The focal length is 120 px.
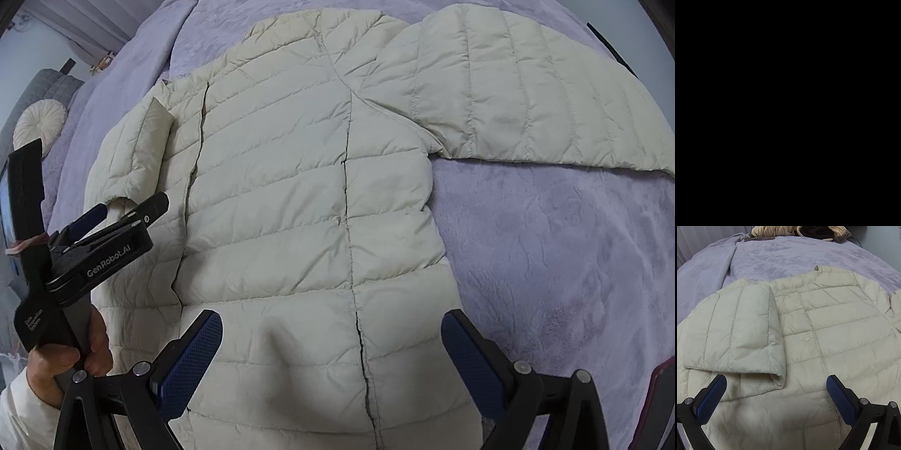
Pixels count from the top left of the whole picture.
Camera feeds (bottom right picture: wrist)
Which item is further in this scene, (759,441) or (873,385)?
(873,385)

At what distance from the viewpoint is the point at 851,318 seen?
0.172 m

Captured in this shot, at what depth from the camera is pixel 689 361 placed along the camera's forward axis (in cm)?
11.7

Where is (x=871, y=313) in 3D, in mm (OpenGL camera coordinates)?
(152, 44, -178)

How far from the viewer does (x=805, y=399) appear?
11.9 cm

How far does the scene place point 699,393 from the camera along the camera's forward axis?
6.3 centimetres

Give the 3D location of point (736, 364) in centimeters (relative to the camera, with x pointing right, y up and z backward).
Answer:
(-5.1, -2.6, -10.7)

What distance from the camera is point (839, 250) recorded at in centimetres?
37.5

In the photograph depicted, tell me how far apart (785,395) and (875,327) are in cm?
17.4

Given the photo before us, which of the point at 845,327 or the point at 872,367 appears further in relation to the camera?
the point at 845,327

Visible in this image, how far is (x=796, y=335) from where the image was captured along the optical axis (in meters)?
0.160

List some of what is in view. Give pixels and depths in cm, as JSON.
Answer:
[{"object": "cream quilted jacket", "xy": [833, 334], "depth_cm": 15.6}, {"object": "lavender bedspread", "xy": [775, 256], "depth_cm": 36.5}]

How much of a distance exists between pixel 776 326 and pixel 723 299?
0.090 metres

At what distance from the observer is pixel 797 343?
0.153 metres

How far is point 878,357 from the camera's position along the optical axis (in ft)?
0.448

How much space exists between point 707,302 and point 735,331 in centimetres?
8.9

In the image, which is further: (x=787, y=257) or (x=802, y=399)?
(x=787, y=257)

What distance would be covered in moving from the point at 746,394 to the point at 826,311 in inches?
6.41
